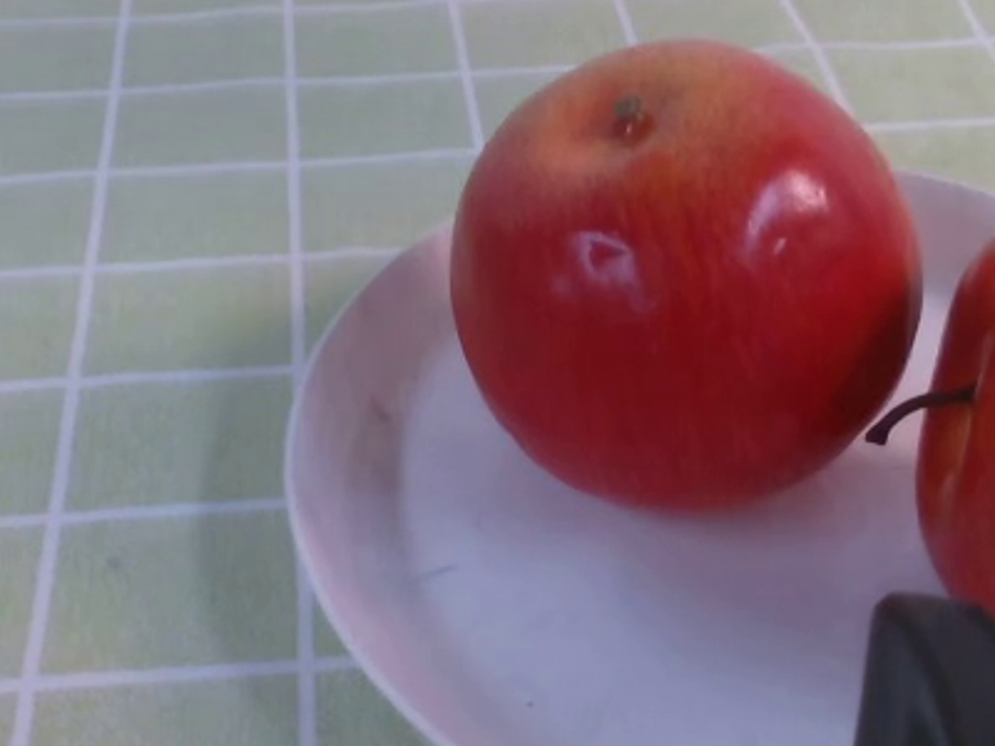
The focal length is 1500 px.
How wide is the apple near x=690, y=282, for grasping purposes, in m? 0.076 m
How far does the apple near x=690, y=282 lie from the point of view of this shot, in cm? 22.7 cm
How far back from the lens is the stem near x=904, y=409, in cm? 25.0 cm
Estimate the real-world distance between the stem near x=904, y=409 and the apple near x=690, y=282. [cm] 5.0 cm
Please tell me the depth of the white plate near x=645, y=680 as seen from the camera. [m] 0.254 m
